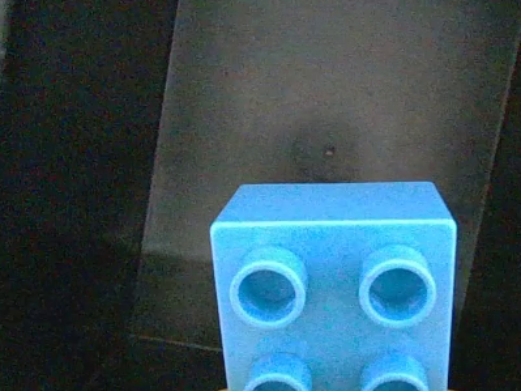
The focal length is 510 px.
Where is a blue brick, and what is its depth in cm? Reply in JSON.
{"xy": [336, 272], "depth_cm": 6.7}
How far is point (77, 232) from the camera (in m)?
0.110
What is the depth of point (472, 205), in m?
0.156
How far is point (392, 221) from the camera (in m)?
0.065
